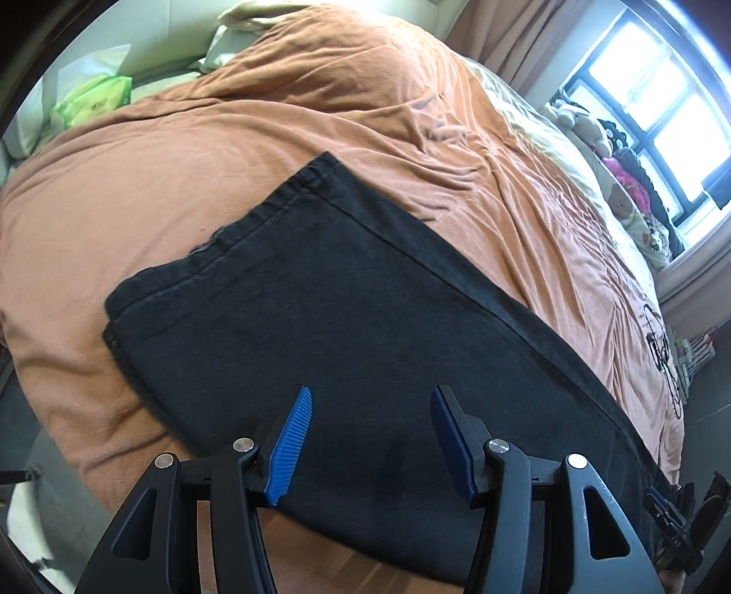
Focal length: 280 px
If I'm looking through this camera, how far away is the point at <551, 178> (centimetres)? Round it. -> 59 centimetres
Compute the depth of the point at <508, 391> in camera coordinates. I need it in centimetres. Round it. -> 20 centimetres
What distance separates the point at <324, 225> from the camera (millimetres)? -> 207 millimetres
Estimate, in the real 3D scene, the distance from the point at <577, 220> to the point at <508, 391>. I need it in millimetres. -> 640 millimetres
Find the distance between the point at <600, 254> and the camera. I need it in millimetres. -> 512 millimetres
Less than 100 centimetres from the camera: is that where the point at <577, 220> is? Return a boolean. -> true
